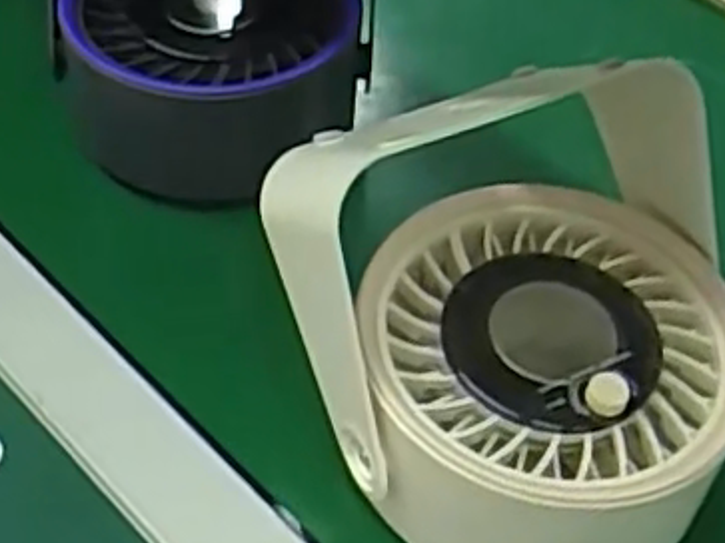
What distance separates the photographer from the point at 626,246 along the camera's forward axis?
45.5 cm

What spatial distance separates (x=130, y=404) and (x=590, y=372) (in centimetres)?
18.2

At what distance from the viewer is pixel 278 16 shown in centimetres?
53.9

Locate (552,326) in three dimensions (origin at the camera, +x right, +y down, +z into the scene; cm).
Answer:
(6.7, 1.9, 42.0)

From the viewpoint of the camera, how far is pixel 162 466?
1.482ft

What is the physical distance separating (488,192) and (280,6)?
0.153 meters

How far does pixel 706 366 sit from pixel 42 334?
10.49 inches

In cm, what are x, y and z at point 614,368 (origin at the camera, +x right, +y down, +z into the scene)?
(8.7, 3.3, 41.0)

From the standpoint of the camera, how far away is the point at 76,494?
44.9 centimetres

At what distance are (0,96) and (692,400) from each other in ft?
1.353

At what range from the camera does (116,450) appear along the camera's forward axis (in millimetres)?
456

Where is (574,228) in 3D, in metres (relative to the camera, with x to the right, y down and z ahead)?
(0.082, -0.017, 0.458)

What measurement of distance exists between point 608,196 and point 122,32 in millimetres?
237

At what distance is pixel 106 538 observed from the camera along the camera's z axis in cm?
43.6

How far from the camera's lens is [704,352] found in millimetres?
431

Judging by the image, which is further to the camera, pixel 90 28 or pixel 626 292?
pixel 90 28

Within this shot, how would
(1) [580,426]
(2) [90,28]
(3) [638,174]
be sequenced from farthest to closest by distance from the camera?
1. (2) [90,28]
2. (3) [638,174]
3. (1) [580,426]

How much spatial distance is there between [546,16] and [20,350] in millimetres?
364

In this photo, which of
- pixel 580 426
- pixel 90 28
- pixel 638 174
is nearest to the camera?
pixel 580 426

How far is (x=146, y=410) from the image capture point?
0.467 m

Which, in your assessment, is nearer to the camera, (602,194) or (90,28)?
(602,194)

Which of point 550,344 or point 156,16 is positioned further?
point 156,16

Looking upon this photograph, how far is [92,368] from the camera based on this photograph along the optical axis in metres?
0.479
